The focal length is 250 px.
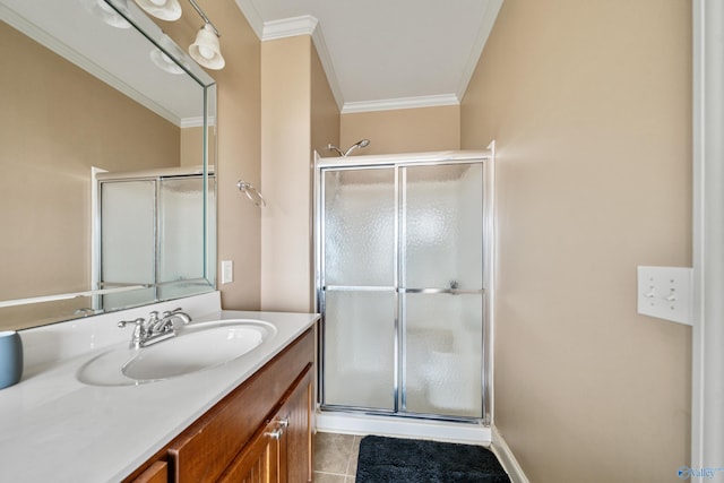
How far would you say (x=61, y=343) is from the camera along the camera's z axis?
0.66 metres

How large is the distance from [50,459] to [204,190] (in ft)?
3.31

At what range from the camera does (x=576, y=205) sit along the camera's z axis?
2.61 ft

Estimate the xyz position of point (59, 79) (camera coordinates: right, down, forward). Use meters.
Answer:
(-0.82, -0.44, 0.68)

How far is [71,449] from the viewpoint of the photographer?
0.36 meters

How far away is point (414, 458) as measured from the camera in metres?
1.38

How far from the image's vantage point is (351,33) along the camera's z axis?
162 cm

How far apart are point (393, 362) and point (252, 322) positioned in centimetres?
104

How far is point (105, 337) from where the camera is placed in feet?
2.47

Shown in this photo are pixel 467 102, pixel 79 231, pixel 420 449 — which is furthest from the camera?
pixel 467 102

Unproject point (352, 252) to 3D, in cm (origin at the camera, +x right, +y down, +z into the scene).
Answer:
(-6, 8, 169)

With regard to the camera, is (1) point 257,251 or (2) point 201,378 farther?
(1) point 257,251

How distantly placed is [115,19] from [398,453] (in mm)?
2243

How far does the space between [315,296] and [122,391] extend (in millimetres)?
1127

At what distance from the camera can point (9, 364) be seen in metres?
0.52

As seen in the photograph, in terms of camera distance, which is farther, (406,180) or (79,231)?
(406,180)

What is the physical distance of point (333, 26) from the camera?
157cm

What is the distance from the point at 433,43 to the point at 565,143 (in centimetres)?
134

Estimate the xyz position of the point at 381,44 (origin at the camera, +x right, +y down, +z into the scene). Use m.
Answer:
(0.13, -1.34, 1.71)

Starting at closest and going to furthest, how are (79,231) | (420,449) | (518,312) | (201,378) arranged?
1. (201,378)
2. (79,231)
3. (518,312)
4. (420,449)

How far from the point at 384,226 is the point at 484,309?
806 mm

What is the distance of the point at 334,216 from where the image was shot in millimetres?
1697

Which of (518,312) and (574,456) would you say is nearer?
(574,456)
